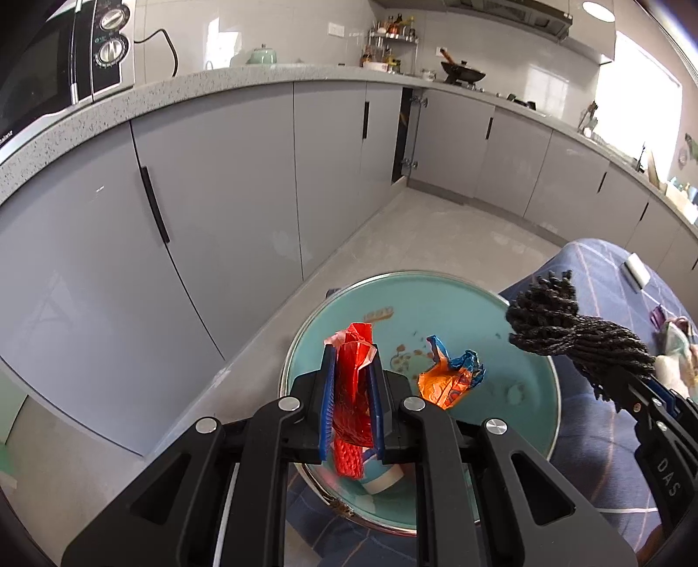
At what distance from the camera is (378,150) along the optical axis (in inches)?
42.30

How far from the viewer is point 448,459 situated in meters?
0.052

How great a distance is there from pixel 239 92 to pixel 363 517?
606 millimetres

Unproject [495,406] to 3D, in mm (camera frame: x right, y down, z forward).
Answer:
(155, 127, 235)

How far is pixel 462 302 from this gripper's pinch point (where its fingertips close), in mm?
165

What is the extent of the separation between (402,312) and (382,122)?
101.0 centimetres

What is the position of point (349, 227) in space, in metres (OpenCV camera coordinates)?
(0.001, -0.262, 1.155)

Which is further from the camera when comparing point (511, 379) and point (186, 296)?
point (186, 296)

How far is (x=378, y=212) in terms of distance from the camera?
4.724 ft

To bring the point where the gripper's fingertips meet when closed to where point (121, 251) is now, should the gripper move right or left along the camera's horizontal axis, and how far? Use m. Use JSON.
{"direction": "left", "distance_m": 0.370}

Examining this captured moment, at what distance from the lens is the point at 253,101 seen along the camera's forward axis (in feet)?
1.385

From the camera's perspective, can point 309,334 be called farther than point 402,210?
No

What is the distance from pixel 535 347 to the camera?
118 millimetres

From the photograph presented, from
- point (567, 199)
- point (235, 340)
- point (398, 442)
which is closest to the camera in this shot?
point (398, 442)

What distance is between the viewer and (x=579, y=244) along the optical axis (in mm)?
296

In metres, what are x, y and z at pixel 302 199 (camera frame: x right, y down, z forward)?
(-0.136, -0.254, 0.751)

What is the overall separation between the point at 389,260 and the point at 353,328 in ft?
3.602

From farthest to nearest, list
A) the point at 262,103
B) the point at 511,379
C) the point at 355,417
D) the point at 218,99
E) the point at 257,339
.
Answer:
the point at 257,339 → the point at 262,103 → the point at 218,99 → the point at 511,379 → the point at 355,417

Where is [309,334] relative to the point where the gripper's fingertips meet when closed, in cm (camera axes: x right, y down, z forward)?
(-3.0, 0.1, 7.0)

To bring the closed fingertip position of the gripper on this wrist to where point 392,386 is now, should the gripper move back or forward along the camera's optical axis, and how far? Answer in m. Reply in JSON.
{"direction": "back", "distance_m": 0.041}

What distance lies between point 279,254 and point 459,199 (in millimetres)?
1397

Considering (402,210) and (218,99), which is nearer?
(218,99)

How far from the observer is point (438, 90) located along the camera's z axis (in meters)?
1.233

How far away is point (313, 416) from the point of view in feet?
0.241

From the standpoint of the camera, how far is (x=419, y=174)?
1676 millimetres

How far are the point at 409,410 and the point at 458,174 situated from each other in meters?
1.797

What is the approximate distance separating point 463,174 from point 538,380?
1.668 metres
